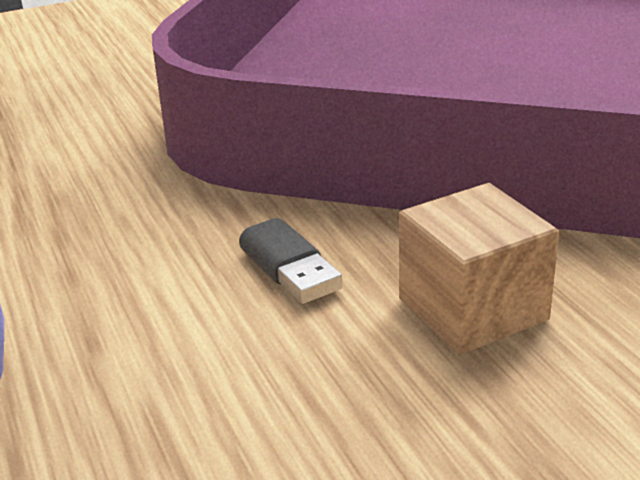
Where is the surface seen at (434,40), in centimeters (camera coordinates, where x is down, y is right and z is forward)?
(-7.9, 4.5, 38.4)

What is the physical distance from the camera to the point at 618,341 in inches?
8.87

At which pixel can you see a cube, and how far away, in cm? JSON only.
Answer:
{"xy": [476, 266], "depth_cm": 21.1}

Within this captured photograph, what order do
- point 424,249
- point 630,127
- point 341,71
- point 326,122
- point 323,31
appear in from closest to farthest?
point 424,249 < point 630,127 < point 326,122 < point 341,71 < point 323,31

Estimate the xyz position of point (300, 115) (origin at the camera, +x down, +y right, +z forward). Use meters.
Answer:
(-0.035, -0.005, 0.274)

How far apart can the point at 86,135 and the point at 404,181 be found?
120mm

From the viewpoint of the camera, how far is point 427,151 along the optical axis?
26.7 centimetres

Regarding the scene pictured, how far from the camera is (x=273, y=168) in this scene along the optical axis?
0.286m

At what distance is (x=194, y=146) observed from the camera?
295mm

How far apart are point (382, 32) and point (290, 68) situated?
50mm

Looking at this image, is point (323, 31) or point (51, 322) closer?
point (51, 322)

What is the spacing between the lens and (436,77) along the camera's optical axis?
1.157 ft

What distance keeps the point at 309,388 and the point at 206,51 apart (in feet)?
0.545

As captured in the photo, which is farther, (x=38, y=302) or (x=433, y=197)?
(x=433, y=197)

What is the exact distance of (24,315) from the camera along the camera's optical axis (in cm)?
24.4

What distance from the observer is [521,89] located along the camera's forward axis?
34.1cm

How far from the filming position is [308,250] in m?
0.249

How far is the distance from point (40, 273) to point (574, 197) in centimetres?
14.5
